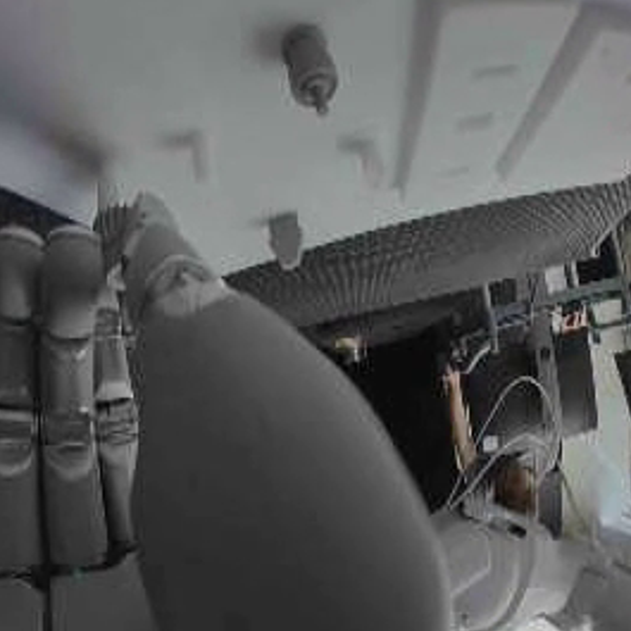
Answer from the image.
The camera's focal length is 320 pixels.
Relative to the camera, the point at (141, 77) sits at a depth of 7.8 cm.
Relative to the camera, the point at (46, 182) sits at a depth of 9.6 cm.
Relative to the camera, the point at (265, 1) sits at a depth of 7.1 cm.
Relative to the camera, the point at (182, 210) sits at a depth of 15.4 cm.
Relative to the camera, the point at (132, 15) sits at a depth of 5.9 cm.
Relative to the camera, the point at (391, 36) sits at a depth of 9.1 cm.
